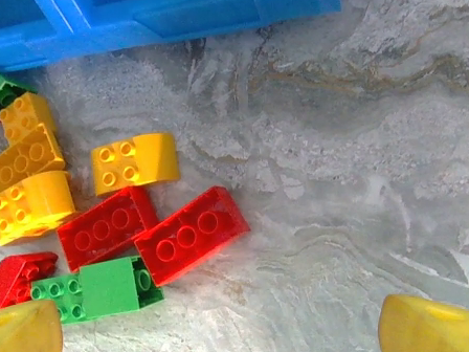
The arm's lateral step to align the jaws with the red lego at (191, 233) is 1.5 centimetres to the left.
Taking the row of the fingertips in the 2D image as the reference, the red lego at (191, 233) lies above it.
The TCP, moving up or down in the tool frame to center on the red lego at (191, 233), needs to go 7.0 centimetres down.
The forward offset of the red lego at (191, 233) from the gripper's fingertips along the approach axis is 13.4 centimetres.
